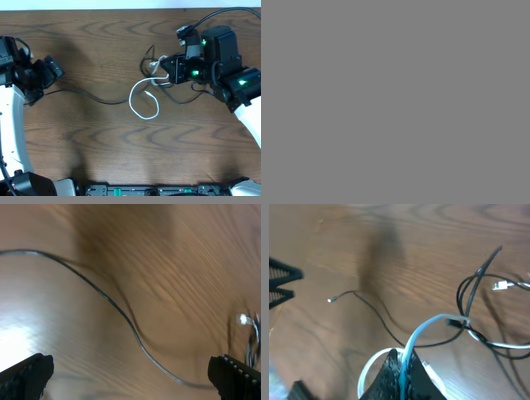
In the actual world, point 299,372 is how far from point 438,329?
509mm
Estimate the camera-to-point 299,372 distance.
596mm
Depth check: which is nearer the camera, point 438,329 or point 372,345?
Point 438,329
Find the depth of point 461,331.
354mm
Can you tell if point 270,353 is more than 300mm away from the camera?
Yes
